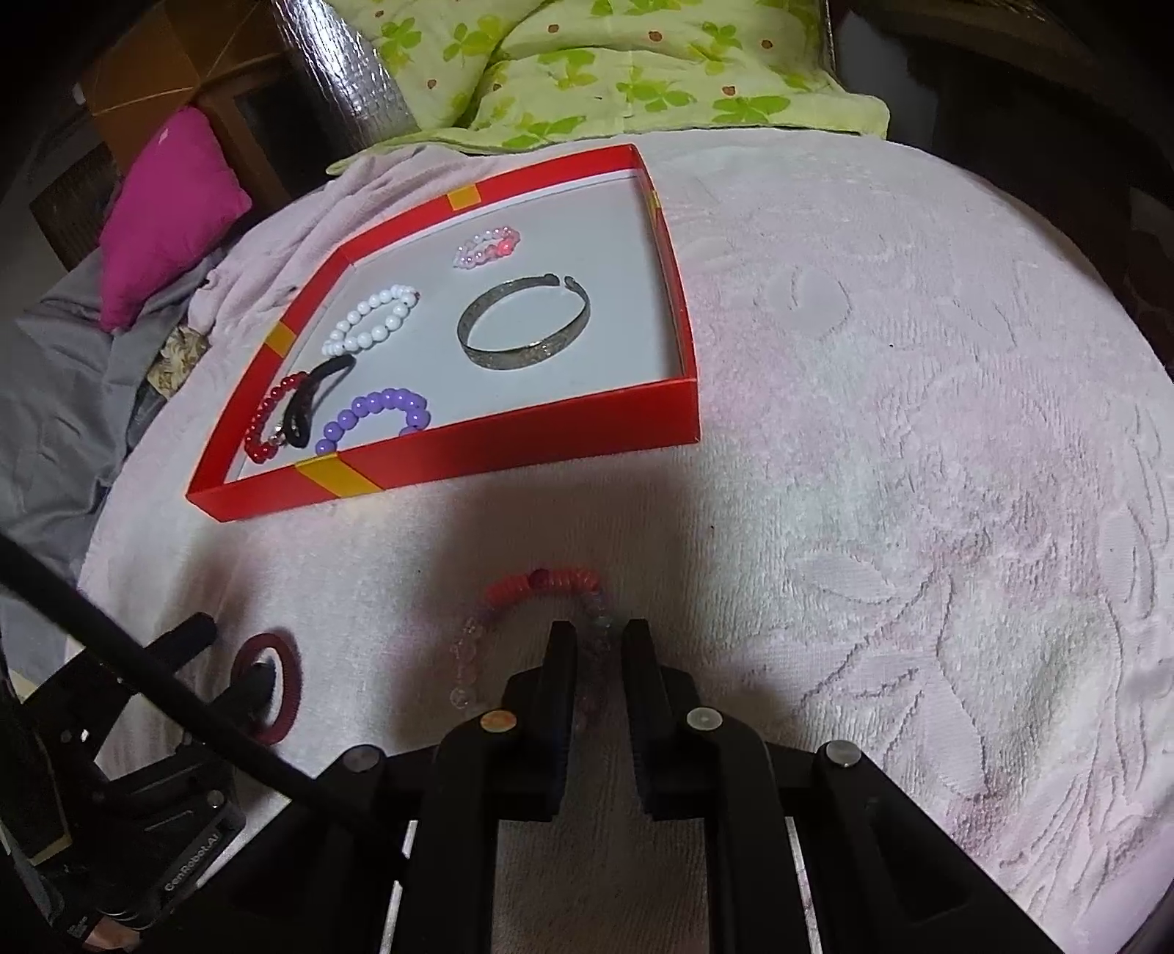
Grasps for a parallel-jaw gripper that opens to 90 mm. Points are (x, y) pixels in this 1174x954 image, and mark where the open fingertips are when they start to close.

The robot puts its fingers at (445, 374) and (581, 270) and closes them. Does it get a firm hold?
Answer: Yes

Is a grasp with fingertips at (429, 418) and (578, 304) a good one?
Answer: No

